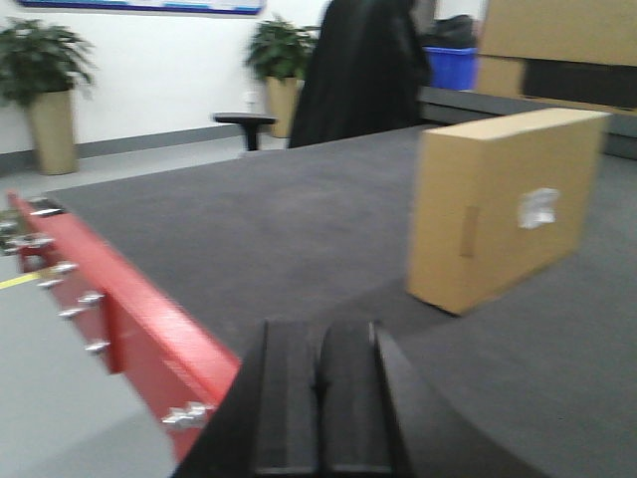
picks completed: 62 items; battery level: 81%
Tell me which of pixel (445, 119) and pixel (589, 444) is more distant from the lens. pixel (445, 119)
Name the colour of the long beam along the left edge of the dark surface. The long beam is red.
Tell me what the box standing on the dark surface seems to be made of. Brown cardboard
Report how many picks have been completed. 62 items have been picked so far.
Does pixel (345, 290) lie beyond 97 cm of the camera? no
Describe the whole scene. A wide dark surface with a red beam along its left edge fills most of the view, and a tan box stands on it to the right. Behind it are two potted plants against a white wall, something draped in black, and a blue container near more boxes. Dark gripper fingers reach in from the bottom of the photo.
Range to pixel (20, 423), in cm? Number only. 118.0
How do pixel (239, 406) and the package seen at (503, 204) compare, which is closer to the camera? pixel (239, 406)
